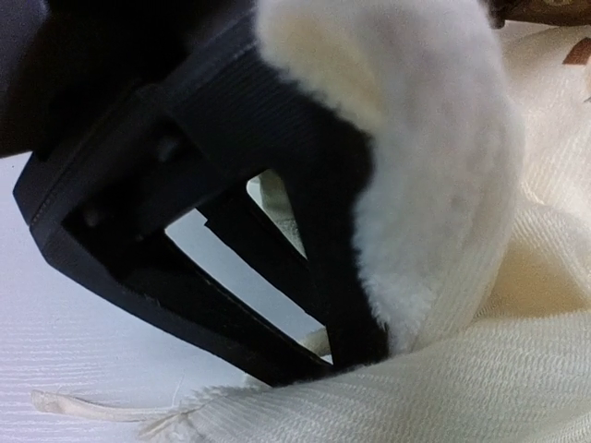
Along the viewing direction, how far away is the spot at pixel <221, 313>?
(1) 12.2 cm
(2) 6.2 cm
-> 2
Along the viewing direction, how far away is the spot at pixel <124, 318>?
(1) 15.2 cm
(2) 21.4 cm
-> 1
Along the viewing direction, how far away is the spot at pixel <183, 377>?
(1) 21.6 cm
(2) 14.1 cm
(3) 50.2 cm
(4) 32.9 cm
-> 2
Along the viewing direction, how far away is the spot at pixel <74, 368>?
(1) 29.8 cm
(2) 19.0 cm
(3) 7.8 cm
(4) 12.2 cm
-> 4
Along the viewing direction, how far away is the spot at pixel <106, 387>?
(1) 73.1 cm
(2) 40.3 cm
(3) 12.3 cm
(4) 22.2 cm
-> 3
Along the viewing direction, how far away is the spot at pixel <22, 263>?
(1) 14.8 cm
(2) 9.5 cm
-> 1
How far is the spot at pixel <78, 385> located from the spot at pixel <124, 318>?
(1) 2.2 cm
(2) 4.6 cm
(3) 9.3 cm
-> 2
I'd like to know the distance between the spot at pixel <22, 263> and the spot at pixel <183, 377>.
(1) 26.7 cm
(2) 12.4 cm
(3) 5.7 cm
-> 2
